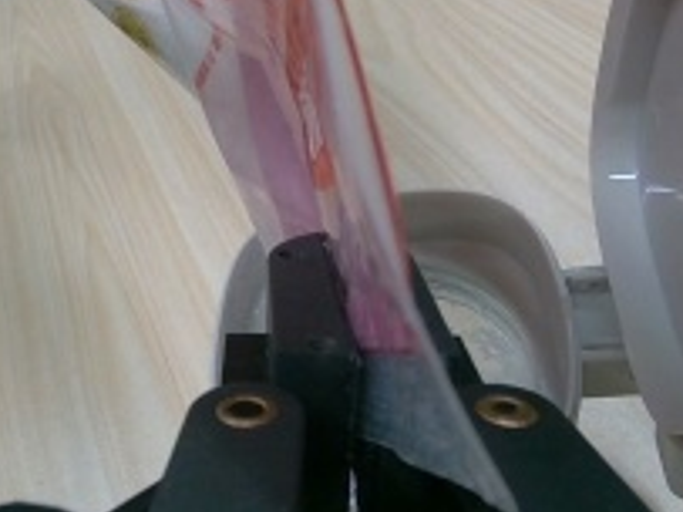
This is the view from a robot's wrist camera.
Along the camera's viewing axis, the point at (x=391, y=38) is 38.0 cm out.
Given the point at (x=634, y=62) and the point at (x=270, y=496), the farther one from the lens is the point at (x=634, y=62).
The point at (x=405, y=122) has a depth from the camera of 34.0 cm.
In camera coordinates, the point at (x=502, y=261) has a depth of 17.3 cm.
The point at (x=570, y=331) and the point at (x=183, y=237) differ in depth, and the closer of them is the point at (x=570, y=331).
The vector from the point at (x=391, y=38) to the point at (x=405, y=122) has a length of 6.5 cm.
